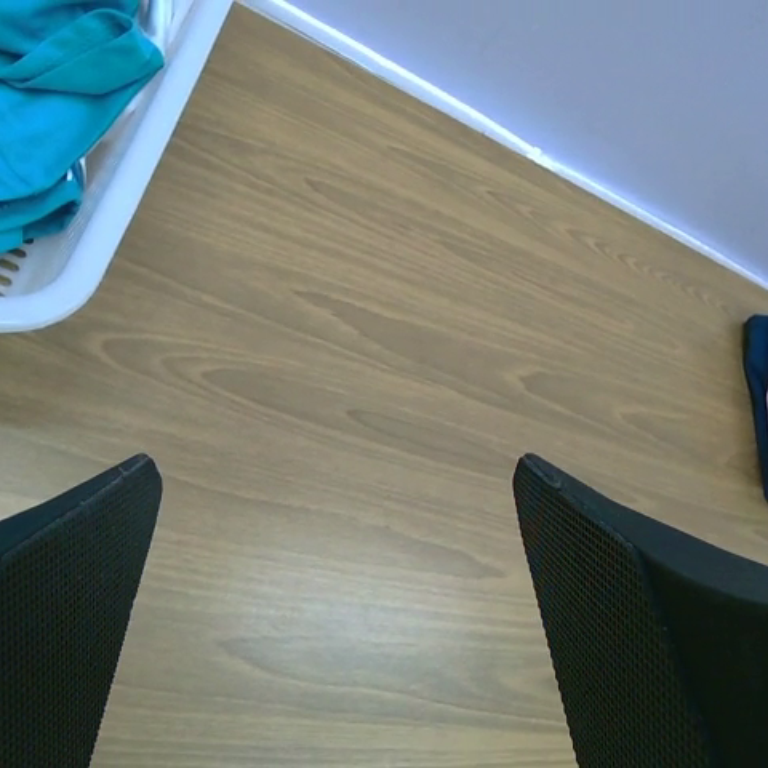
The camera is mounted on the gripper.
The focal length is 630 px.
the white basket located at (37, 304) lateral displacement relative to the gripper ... 11 centimetres left
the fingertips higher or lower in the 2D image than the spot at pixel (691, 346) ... lower
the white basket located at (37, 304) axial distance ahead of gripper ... 9 centimetres
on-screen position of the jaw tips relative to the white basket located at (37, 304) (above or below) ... below
